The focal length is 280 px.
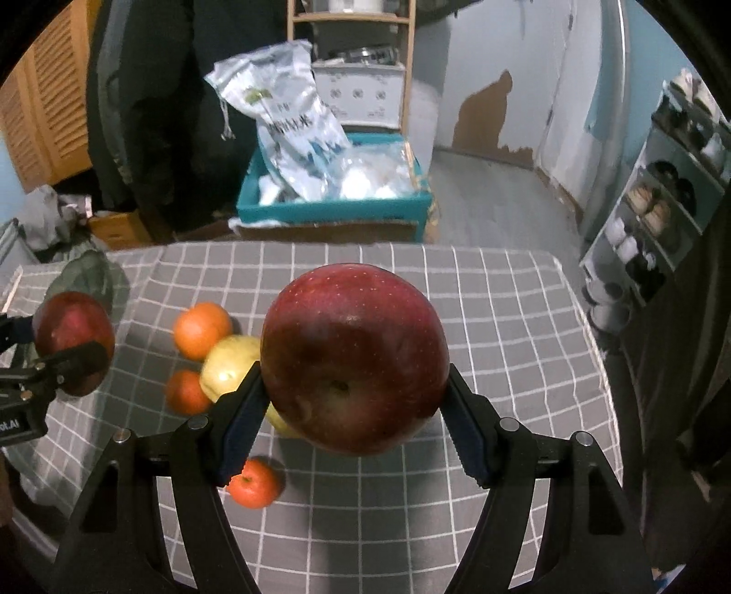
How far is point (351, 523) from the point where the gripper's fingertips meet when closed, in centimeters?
16.1

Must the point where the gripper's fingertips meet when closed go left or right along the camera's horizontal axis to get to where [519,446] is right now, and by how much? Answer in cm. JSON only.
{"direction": "right", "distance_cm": 4.5}

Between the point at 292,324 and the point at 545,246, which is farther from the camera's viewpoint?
the point at 545,246

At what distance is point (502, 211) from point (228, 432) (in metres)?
1.30

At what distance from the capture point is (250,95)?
375mm

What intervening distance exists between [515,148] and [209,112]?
1637mm

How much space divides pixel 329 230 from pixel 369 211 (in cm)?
8.0

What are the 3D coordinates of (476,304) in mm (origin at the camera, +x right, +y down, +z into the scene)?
(147, 11, 316)

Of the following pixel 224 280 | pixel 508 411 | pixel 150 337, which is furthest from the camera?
pixel 224 280

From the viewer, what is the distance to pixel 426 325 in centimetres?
8.9

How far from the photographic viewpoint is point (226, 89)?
1.167 feet

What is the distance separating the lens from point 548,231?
1.03 m

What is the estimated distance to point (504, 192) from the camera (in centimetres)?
119.4

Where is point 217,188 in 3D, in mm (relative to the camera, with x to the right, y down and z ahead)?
(-355, -282, 638)

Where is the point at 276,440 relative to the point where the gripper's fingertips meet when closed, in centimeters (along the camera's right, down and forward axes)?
(-7.2, 9.7, 10.1)

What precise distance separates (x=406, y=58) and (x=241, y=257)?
602 millimetres

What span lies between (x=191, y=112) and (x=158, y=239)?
507mm

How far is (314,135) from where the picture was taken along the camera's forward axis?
1.666 ft

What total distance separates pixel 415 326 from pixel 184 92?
642 mm

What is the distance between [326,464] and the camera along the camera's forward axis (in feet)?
0.72

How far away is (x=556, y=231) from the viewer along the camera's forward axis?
40.71 inches

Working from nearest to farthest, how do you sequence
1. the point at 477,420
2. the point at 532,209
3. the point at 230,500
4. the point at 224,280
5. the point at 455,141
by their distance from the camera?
1. the point at 477,420
2. the point at 230,500
3. the point at 224,280
4. the point at 532,209
5. the point at 455,141

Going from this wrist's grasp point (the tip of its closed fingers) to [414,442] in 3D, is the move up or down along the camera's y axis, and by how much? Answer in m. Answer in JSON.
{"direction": "down", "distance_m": 0.099}

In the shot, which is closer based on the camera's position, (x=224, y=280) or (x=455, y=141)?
(x=224, y=280)

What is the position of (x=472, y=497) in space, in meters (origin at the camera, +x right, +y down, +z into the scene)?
(0.108, 0.183, 0.190)

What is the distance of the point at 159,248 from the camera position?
339 millimetres

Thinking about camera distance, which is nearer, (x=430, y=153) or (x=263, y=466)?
(x=263, y=466)
